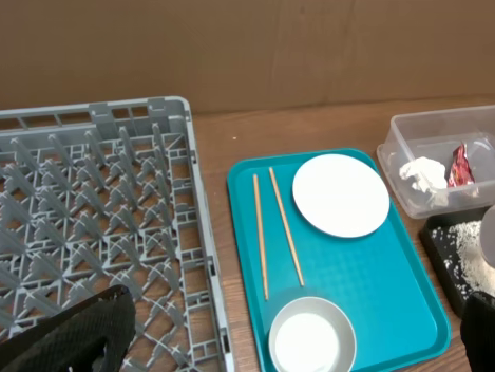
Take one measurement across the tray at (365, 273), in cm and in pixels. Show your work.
True size ≈ 30.3 cm
Opposite edges: (244, 278), (414, 247)
Size in pixels = √((414 - 244)² + (278 - 247)²) = 173 px
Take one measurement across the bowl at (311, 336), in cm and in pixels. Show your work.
True size ≈ 11.9 cm
Opposite edges: (269, 334), (354, 334)
Size in pixels = 354 - 269 = 85 px
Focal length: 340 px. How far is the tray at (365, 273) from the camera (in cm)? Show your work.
Distance = focal length · true size / size in pixels = 340 · 30.3 / 173 = 59.5 cm
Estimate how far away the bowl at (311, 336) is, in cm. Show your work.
Distance = focal length · true size / size in pixels = 340 · 11.9 / 85 = 47.6 cm
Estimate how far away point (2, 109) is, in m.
0.626
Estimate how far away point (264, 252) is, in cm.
57.8
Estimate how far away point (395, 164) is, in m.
0.679
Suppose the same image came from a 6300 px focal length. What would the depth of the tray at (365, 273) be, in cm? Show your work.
Distance = focal length · true size / size in pixels = 6300 · 30.3 / 173 = 1103.4 cm
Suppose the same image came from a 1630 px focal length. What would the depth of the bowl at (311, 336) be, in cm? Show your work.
Distance = focal length · true size / size in pixels = 1630 · 11.9 / 85 = 228.2 cm
